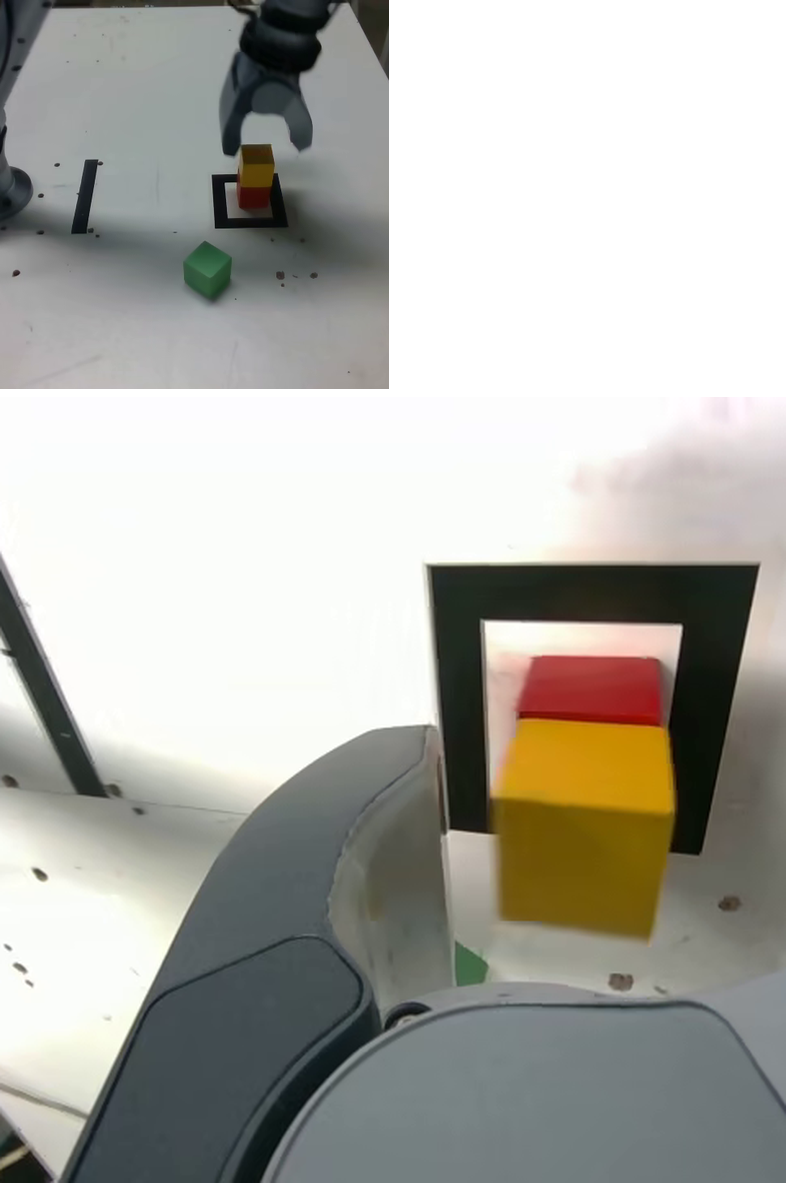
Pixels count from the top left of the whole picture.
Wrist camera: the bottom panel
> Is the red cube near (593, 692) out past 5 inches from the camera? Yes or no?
yes
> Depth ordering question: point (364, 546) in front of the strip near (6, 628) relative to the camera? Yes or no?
yes
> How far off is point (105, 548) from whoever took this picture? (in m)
0.236 meters
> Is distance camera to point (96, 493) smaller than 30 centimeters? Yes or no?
yes
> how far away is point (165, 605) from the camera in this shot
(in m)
0.242 meters
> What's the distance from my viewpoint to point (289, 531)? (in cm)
21.0 centimeters
